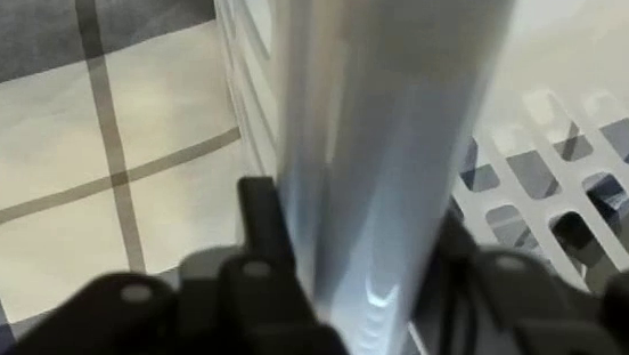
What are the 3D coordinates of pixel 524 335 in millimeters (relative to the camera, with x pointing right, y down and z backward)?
(25, 19, -110)

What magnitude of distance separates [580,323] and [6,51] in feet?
0.992

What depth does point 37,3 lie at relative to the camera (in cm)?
34.4

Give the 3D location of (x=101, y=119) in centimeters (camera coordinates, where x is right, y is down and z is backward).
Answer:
(-10.7, -2.9, -41.0)

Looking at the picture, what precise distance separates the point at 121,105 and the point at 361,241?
29.3 centimetres

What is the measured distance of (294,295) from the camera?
0.123m

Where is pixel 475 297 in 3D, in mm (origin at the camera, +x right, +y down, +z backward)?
(24, 18, -135)

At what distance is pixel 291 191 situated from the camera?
0.484 feet

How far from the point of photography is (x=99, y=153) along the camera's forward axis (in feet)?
1.394

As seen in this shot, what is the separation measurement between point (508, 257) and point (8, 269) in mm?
373

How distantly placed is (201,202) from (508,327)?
0.386 meters

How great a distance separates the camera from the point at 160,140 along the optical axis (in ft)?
1.446

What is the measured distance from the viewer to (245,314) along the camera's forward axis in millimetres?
114

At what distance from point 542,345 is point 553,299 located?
0.82 inches

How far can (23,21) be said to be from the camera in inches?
13.60

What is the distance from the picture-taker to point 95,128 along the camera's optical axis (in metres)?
0.411

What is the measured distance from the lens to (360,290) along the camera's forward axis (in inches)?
5.83
